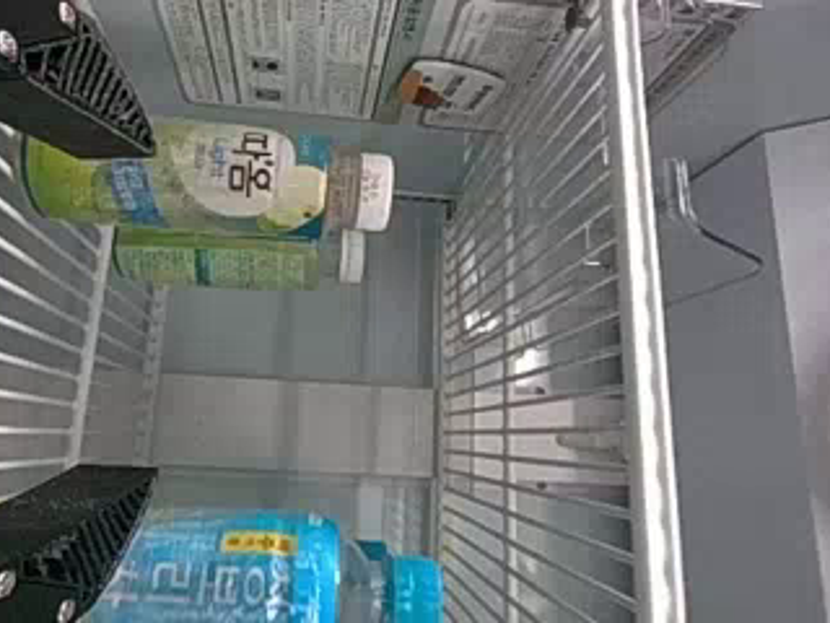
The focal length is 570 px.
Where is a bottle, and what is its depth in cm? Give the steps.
Pixel: (234, 180)
Edges: (18, 160), (390, 195)
Size in pixels = √((390 − 18)² + (195 − 160)²) = 374 px
Real size ≈ 17.5 cm
Distance = focal length × real size / size in pixels = 570 × 17.5 / 374 = 26.7 cm
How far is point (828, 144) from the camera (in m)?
0.400
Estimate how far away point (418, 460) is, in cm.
53.3
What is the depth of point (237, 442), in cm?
52.3
